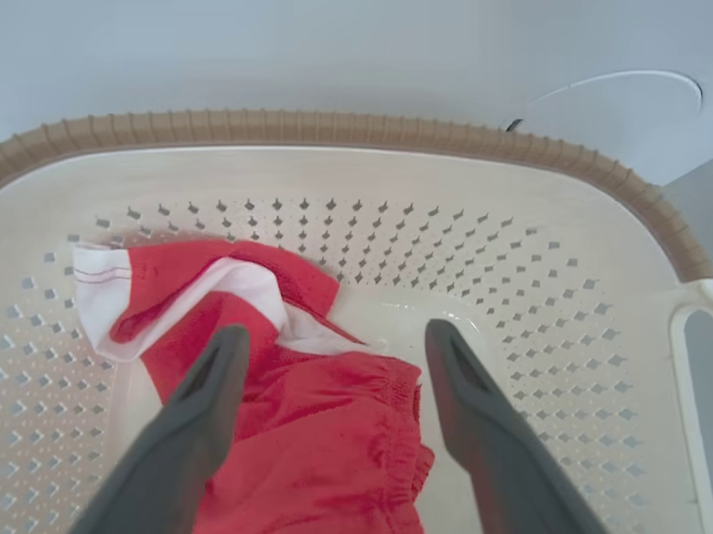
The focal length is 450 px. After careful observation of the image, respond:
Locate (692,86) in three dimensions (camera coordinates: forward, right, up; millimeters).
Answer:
(253, 190, 103)

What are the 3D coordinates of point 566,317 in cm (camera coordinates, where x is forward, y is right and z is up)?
(19.5, 9.2, -2.3)

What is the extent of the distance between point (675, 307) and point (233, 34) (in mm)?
209

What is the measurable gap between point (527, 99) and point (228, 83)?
16.4 centimetres

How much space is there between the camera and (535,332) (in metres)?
0.210

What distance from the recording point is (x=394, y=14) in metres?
0.196

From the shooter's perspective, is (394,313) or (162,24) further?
(394,313)

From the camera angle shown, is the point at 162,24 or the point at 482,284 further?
the point at 482,284

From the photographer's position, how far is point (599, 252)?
0.178 meters

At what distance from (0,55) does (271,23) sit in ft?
0.418

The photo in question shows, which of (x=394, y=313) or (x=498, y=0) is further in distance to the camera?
(x=394, y=313)

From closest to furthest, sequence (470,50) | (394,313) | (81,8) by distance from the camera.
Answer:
(81,8)
(470,50)
(394,313)

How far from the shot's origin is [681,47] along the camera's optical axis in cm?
22.1

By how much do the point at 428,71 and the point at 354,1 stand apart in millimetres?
59

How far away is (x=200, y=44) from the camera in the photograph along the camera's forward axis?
20.5cm

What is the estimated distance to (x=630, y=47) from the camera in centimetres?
22.0

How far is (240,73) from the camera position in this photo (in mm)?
226

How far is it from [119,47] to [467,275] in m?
0.202

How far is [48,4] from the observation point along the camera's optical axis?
0.586ft

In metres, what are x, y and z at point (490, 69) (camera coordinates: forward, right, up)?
(0.234, 0.069, 0.101)

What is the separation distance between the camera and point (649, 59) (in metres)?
0.230

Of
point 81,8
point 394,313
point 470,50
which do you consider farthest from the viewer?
point 394,313
